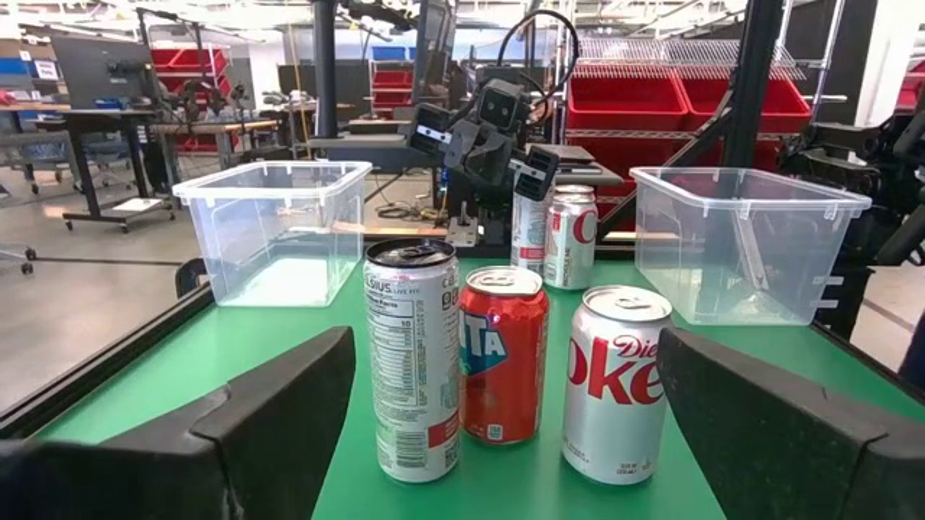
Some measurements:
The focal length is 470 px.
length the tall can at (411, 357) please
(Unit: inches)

about 6.2 in

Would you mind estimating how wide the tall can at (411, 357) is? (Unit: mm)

about 52 mm

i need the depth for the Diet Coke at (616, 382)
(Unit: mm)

about 278 mm

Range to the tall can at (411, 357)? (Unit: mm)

about 272 mm

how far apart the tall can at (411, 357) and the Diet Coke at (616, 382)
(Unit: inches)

about 4.8 in

